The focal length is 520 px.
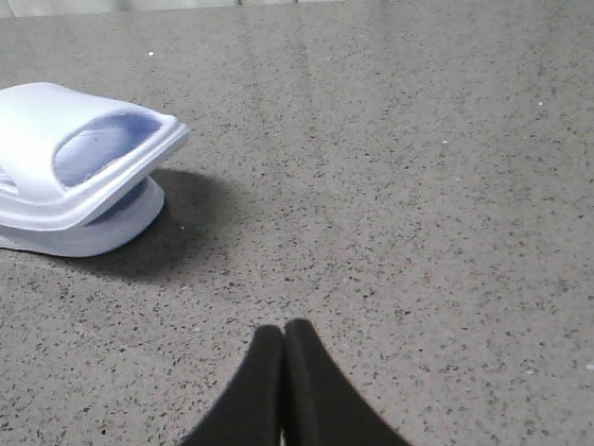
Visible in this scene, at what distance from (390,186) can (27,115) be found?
8.41 inches

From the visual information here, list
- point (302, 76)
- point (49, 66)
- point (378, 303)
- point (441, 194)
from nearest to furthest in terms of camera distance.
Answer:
1. point (378, 303)
2. point (441, 194)
3. point (302, 76)
4. point (49, 66)

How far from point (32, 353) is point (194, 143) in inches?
7.77

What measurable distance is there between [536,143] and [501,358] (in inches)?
6.43

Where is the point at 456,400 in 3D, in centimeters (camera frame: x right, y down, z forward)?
(6.7, 7.4, 22.0)

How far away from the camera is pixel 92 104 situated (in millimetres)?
290

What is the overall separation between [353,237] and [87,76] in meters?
0.394

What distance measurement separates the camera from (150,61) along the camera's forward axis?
55.3 centimetres

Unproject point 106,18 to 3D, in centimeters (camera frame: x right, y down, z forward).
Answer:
(-25.2, -27.0, 68.5)

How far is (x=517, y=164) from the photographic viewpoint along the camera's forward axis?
325 mm

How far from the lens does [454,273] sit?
27.0 centimetres

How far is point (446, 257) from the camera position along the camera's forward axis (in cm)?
27.9

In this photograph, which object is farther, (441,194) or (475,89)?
(475,89)

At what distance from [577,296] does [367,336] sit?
9.9cm

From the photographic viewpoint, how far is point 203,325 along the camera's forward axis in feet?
0.898

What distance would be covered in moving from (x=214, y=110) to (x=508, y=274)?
282 millimetres

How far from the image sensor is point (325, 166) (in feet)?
1.176

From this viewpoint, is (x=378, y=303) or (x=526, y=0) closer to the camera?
(x=378, y=303)

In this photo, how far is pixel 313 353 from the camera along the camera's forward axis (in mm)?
97

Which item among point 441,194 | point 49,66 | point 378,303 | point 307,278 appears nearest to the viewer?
point 378,303

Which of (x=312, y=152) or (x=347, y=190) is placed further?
(x=312, y=152)

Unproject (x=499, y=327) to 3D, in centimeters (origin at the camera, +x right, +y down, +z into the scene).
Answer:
(9.3, 4.8, 24.3)

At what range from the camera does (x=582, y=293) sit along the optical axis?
248 millimetres
